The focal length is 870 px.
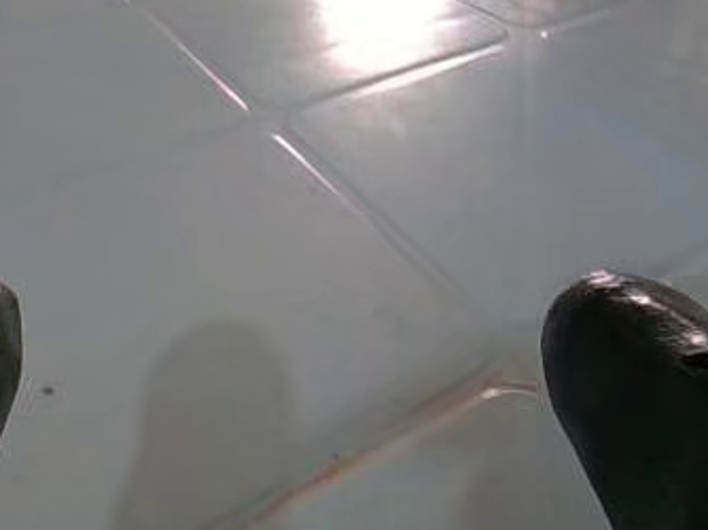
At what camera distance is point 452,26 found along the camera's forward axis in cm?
32.0

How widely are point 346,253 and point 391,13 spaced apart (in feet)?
0.529

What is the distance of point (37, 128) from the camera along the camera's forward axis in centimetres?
24.4

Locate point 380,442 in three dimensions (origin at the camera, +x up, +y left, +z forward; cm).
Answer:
(-3.0, -0.4, 15.0)

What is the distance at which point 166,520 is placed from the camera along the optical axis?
134 mm

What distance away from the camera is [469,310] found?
0.597 feet

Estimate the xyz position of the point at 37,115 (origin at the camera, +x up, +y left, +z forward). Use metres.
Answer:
(0.045, 0.095, 0.250)

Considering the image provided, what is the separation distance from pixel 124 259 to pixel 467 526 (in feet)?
0.318

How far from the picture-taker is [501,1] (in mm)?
346

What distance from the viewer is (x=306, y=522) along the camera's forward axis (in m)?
0.136

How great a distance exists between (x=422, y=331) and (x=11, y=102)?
0.158m

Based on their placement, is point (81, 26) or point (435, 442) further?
point (81, 26)

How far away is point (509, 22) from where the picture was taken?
0.325 m

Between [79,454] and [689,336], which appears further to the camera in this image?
[79,454]

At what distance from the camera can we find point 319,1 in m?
0.340

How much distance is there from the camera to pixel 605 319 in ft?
0.314

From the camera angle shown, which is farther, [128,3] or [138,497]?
[128,3]

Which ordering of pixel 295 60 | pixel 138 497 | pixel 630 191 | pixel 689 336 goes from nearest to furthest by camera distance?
pixel 689 336 → pixel 138 497 → pixel 630 191 → pixel 295 60

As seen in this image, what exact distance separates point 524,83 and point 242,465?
17.7 cm

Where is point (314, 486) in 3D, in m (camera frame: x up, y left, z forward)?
(-0.036, 0.007, 0.142)

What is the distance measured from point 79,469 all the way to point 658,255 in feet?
0.436

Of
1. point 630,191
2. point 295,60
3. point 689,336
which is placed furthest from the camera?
point 295,60
